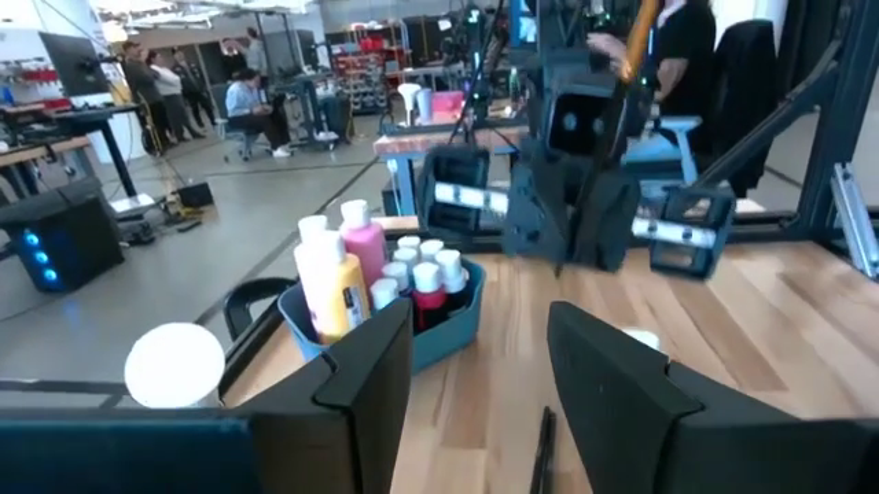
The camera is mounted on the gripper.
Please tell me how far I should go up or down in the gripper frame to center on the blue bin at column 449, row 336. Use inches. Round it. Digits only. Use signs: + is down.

7

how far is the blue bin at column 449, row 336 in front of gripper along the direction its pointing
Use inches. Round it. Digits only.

12

